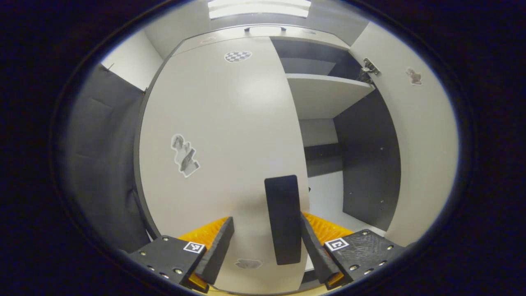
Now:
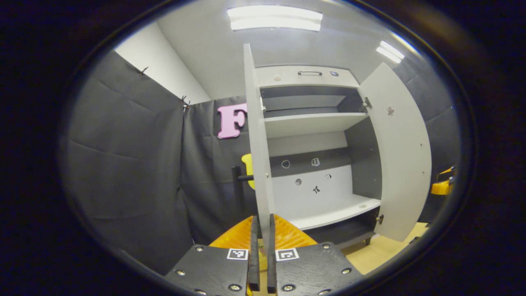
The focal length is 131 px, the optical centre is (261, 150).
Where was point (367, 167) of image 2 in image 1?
[368, 176]
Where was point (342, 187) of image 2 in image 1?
[329, 203]
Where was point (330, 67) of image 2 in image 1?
[306, 28]
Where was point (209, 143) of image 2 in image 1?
hidden
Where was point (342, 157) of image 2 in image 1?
[330, 159]
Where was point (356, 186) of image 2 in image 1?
[349, 203]
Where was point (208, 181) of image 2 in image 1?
hidden
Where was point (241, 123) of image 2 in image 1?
hidden
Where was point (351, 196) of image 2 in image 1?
[339, 217]
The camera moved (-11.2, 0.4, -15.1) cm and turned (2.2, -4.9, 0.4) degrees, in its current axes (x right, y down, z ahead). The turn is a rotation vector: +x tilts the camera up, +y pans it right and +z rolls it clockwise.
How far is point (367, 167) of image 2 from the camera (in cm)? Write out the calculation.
Same point in image 1: (368, 176)
Lens distortion: too large to triangulate
Depth: about 30.7 cm
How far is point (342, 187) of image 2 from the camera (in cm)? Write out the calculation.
Same point in image 1: (329, 203)
Lens distortion: too large to triangulate
Depth: about 39.9 cm
